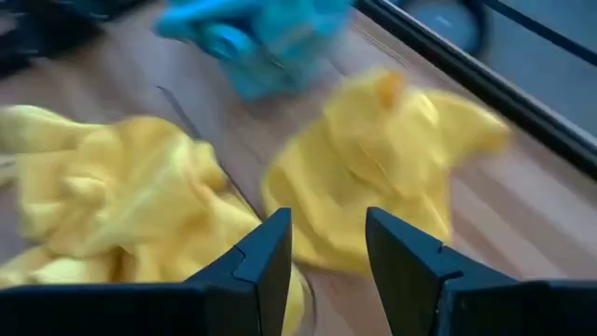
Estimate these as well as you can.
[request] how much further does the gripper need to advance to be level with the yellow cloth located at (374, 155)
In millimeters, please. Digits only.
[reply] 177
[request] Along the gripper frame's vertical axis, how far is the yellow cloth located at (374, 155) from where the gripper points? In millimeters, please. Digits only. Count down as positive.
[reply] 33
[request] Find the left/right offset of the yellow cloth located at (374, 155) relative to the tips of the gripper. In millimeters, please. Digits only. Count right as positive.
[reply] 56
